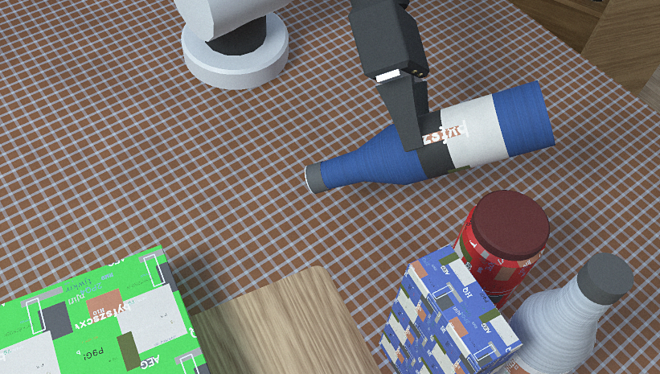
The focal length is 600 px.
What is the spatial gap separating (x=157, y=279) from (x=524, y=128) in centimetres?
35.3

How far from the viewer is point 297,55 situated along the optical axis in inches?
32.01

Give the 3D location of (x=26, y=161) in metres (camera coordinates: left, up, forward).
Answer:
(0.350, 0.030, 0.687)

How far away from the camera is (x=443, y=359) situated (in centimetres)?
45.8

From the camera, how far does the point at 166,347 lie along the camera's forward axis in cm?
51.4

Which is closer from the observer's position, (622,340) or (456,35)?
(622,340)

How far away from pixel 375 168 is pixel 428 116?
0.069 meters

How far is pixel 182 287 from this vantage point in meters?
0.612

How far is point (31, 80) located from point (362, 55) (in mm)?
473

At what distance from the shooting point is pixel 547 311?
1.438ft

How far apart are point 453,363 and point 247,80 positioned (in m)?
0.454

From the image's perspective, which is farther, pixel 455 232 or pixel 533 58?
pixel 533 58

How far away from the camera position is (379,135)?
1.853ft

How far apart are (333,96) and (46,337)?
437 mm

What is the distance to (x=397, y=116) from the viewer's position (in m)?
0.531

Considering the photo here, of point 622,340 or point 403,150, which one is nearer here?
point 403,150

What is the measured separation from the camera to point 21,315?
1.712 ft

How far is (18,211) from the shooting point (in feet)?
2.130

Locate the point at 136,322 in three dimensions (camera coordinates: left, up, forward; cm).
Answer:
(17.0, -11.9, 52.5)

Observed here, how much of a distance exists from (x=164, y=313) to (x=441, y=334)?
0.808ft

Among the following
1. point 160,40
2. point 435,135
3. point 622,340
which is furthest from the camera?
point 160,40

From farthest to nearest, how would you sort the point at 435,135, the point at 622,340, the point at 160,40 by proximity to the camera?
the point at 160,40 > the point at 622,340 > the point at 435,135

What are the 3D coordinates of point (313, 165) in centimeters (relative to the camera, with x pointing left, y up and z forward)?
(1.6, 2.2, 59.5)
